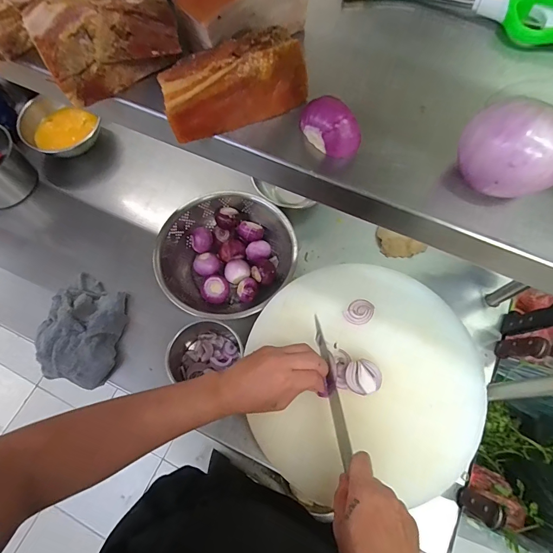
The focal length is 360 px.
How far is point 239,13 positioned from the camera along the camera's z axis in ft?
0.839

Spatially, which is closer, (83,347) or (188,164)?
(83,347)

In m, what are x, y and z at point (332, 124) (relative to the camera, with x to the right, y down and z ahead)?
(0.036, -0.098, 0.235)

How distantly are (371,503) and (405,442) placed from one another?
139mm

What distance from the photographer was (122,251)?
0.732 metres

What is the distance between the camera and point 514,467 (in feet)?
3.123

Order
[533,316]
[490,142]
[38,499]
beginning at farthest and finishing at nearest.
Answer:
[533,316]
[38,499]
[490,142]

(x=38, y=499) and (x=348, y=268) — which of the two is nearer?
(x=38, y=499)

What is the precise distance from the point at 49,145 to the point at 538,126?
946 mm

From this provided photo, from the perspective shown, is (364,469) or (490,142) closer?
(490,142)

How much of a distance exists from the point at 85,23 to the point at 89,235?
0.604 metres

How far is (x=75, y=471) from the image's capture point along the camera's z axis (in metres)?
0.382

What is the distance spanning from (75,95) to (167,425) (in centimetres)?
35.9

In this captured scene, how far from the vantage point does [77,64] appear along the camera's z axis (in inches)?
9.62

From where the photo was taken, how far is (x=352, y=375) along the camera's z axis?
0.530m

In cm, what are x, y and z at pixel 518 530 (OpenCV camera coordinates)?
(54.0, 56.7, 80.9)

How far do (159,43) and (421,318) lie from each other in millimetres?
497

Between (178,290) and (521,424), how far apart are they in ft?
3.472

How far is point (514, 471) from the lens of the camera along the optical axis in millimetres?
938

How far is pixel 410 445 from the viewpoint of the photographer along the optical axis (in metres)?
0.504

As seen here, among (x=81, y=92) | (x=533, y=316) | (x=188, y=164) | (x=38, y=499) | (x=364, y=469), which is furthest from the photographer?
(x=188, y=164)

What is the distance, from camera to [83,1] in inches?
9.11

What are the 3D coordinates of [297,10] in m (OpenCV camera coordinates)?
(0.016, -0.203, 0.277)
